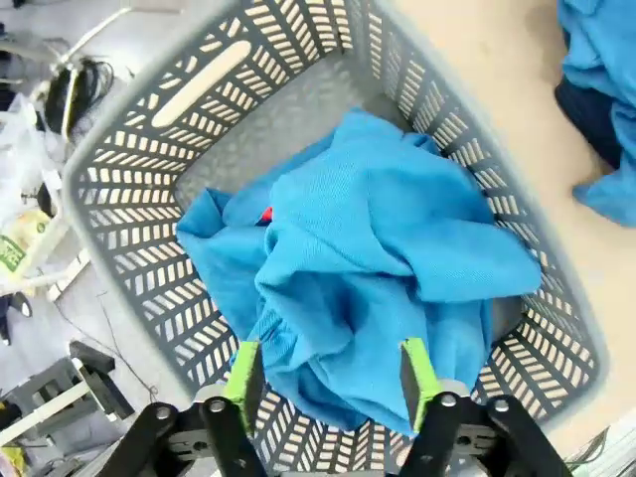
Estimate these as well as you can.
Give the depth of the spot at (114, 441) relative to the camera.
=> 153.8 centimeters
How far does the spot at (405, 71) sit from the spot at (397, 169)?
=> 6.5 centimeters
Report the depth value at the spot at (397, 169).
=> 16.8 centimeters
How much farther off is the spot at (245, 122) than the spot at (388, 462)?
=> 6.5 centimeters
Straight-line distance, the spot at (388, 462) to the spot at (328, 135)?
=> 24.7 centimeters
